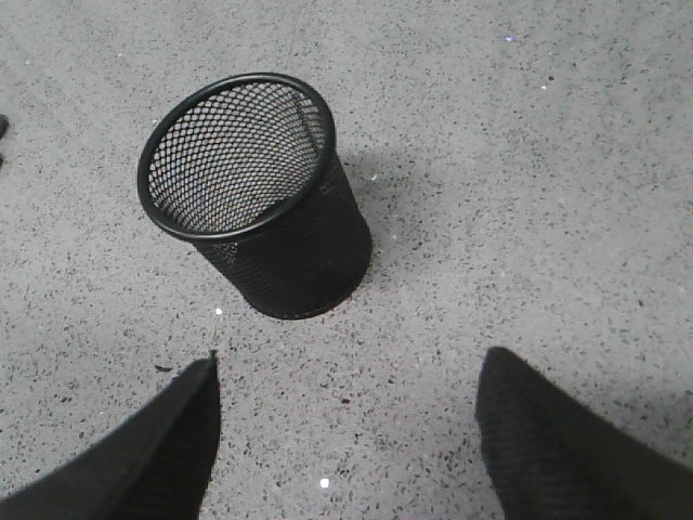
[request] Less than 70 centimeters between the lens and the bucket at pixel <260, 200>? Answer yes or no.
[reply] Yes
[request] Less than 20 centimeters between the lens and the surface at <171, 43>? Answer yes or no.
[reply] No
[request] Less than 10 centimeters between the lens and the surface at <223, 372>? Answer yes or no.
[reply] No
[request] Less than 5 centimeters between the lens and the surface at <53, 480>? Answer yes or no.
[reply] No
